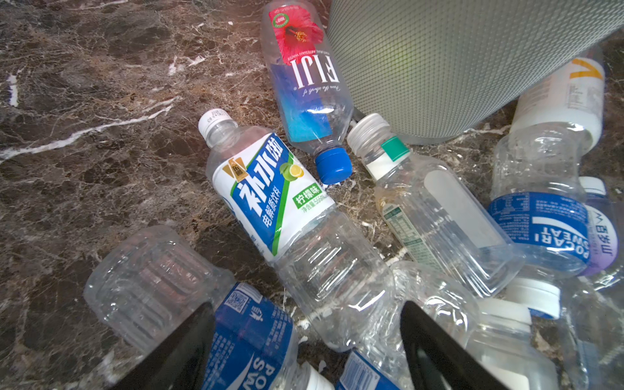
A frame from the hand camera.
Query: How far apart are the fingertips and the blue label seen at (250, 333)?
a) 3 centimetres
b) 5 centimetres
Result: b)
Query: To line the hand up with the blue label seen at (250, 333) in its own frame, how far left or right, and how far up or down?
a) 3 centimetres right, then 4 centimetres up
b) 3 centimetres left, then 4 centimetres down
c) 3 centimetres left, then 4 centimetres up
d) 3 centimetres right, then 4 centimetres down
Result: b)
